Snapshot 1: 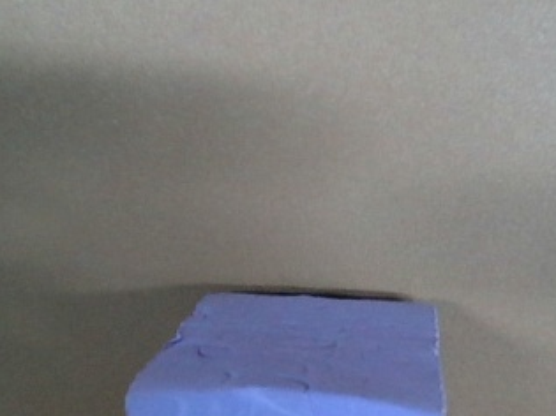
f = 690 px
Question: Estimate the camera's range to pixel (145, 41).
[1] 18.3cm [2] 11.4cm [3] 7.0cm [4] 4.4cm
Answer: 1

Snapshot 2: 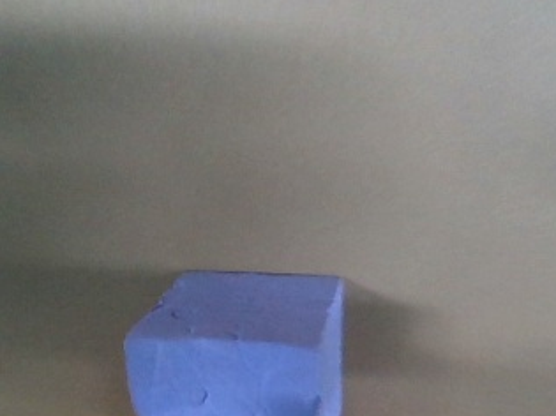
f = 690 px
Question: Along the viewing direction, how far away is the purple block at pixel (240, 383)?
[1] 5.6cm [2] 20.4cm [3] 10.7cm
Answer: 2

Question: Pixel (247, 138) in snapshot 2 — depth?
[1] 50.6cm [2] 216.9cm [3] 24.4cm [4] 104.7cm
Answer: 3

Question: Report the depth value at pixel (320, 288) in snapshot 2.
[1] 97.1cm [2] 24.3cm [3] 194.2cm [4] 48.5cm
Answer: 2

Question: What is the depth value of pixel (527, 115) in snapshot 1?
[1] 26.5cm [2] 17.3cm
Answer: 2

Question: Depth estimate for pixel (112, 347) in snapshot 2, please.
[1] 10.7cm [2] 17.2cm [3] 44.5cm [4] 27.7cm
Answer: 4

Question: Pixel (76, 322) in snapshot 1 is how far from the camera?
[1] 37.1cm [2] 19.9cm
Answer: 2

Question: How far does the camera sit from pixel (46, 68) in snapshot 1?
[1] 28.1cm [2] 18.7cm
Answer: 2

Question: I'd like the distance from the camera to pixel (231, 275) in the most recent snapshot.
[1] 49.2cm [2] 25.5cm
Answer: 2

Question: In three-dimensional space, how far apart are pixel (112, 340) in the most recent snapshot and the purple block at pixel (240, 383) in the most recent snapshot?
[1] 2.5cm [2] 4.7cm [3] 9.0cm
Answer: 3

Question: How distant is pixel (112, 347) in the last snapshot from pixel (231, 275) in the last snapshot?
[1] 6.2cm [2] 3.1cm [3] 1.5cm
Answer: 1

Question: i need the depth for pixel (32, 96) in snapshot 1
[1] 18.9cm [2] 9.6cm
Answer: 1

